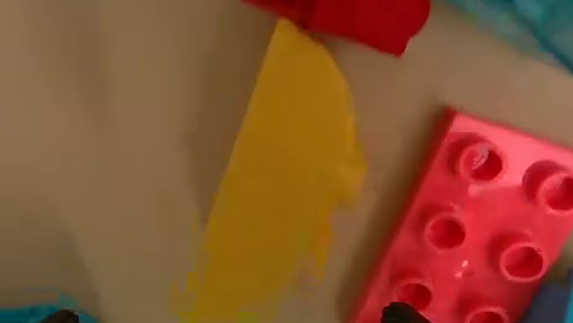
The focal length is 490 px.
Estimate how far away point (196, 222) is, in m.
0.129
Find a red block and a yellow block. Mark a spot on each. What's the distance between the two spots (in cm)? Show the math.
Red block: pixel (501, 198), depth ≈ 9.9 cm
Yellow block: pixel (297, 163), depth ≈ 9.5 cm
Difference in the image plane ≈ 4.3 cm
Depth difference = 9.9 - 9.5 = 0.4 cm
Straight-line distance = √(difference in the image plane² + depth difference²) = √(4.3² + 0.4²) = 4.3 cm
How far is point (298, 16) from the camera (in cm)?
8.0
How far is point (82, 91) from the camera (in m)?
0.127
